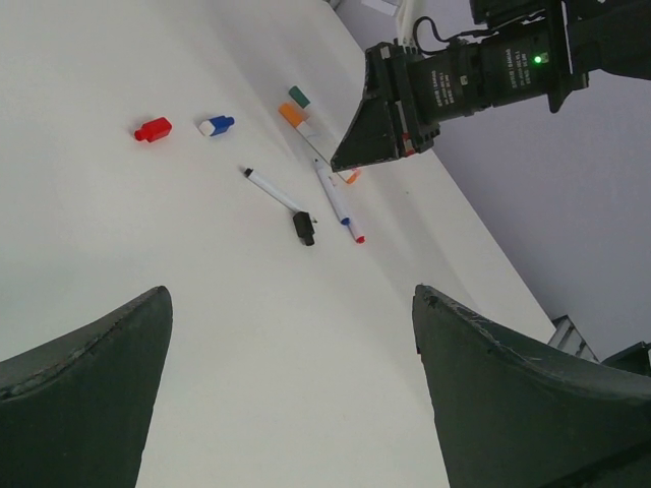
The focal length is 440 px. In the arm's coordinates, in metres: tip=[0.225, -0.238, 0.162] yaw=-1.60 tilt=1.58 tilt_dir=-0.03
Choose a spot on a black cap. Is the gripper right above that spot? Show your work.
Black cap: pixel (304, 228)
Where the gripper would land: (134, 421)
Gap right in the picture ≈ 0.113 m
Gap up in the picture ≈ 0.195 m
Picture right, in the arm's axes = (cos(yaw), sin(yaw)) = (cos(-1.60), sin(-1.60)) = (-0.029, -1.000)
Picture up, in the arm's axes = (-sin(yaw), cos(yaw)) = (1.000, -0.029)
Move = gap right × picture right + gap up × picture up = 0.113 × (-0.029, -1.000) + 0.195 × (1.000, -0.029) = (0.192, -0.119) m
New position = tip + move = (0.225, -0.238) + (0.192, -0.119) = (0.417, -0.357) m
Distance to move = √(0.192² + (-0.119)²) = 0.226 m
Lined up (within 0.02 m)? 0.226 ≥ 0.02, so no
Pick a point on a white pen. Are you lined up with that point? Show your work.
White pen: pixel (334, 195)
Where the gripper would land: (134, 421)
Gap right in the picture ≈ 0.155 m
Gap up in the picture ≈ 0.266 m
Picture right, in the arm's axes = (cos(yaw), sin(yaw)) = (cos(-1.60), sin(-1.60)) = (-0.029, -1.000)
Picture up, in the arm's axes = (-sin(yaw), cos(yaw)) = (1.000, -0.029)
Move = gap right × picture right + gap up × picture up = 0.155 × (-0.029, -1.000) + 0.266 × (1.000, -0.029) = (0.262, -0.163) m
New position = tip + move = (0.225, -0.238) + (0.262, -0.163) = (0.487, -0.401) m
Distance to move = √(0.262² + (-0.163)²) = 0.309 m
Lined up (within 0.02 m)? 0.309 ≥ 0.02, so no
